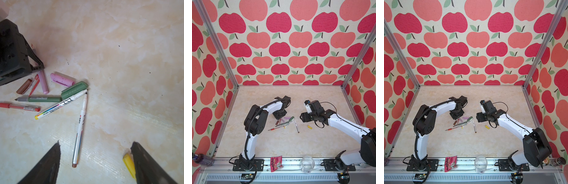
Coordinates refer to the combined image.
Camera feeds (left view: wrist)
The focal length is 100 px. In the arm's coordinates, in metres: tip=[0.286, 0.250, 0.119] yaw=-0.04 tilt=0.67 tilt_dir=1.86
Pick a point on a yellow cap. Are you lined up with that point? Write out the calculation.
Yellow cap: at (128, 163)
Going straight down, the gripper lands at: (109, 126)
Gap right in the image ≈ 0.032 m
Gap up in the image ≈ -0.052 m
Image right, in the arm's axes = (cos(yaw), sin(yaw)) = (cos(-0.04), sin(-0.04)) = (0.999, -0.040)
Image up, in the arm's axes = (-sin(yaw), cos(yaw)) = (0.040, 0.999)
Move = gap right · image right + gap up · image up = 0.032 · (0.999, -0.040) + (-0.052) · (0.040, 0.999) = (0.030, -0.053) m
Target = tip + move = (0.286, 0.250) + (0.030, -0.053) = (0.316, 0.197) m
Length of the move = √(0.030² + (-0.053)²) = 0.061 m
Lined up (within 0.02 m)? 0.061 ≥ 0.02, so no
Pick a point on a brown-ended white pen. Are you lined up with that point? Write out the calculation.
Brown-ended white pen: at (80, 129)
Going straight down, the gripper lands at: (109, 126)
Gap right in the image ≈ -0.054 m
Gap up in the image ≈ -0.005 m
Image right, in the arm's axes = (cos(yaw), sin(yaw)) = (cos(-0.04), sin(-0.04)) = (0.999, -0.040)
Image up, in the arm's axes = (-sin(yaw), cos(yaw)) = (0.040, 0.999)
Move = gap right · image right + gap up · image up = -0.054 · (0.999, -0.040) + (-0.005) · (0.040, 0.999) = (-0.054, -0.003) m
Target = tip + move = (0.286, 0.250) + (-0.054, -0.003) = (0.232, 0.247) m
Length of the move = √((-0.054)² + (-0.003)²) = 0.054 m
Lined up (within 0.02 m)? 0.054 ≥ 0.02, so no
